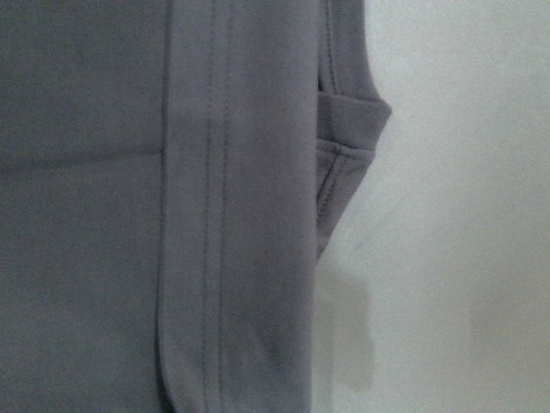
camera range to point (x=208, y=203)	14cm
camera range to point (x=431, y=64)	16cm
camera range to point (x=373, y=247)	16cm
